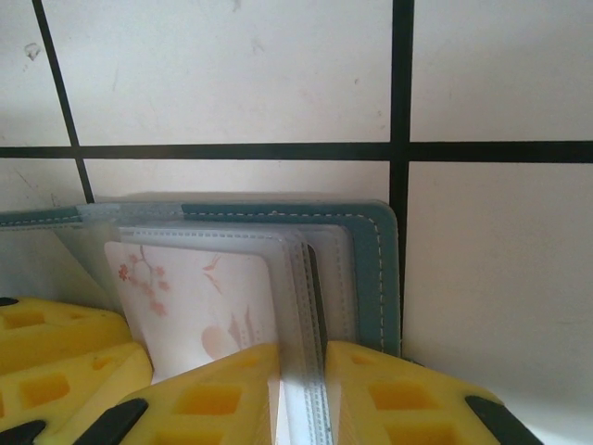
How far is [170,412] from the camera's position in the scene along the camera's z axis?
0.199 feet

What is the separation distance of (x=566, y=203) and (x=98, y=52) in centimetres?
11.7

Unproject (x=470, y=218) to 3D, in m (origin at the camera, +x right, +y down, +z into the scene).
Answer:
(0.036, -0.002, 0.075)

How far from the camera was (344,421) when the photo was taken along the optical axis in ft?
0.216

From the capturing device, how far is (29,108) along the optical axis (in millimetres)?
118

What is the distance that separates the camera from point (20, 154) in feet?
0.418

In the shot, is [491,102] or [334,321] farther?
[334,321]

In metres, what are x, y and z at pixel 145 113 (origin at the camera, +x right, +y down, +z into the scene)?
(-0.041, -0.031, 0.099)

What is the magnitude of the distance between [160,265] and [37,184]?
6.8 cm

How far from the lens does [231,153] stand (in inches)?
3.64

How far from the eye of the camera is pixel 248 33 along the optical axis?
0.263 ft

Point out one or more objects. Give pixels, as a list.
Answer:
- clear sleeve (195, 296)

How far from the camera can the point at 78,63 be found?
0.103 meters

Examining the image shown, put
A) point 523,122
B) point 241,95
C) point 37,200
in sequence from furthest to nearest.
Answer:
point 37,200, point 241,95, point 523,122

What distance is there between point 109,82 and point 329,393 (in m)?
0.101

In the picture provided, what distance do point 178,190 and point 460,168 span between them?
0.073m

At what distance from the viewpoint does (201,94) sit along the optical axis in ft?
0.296

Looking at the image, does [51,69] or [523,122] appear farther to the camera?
[51,69]
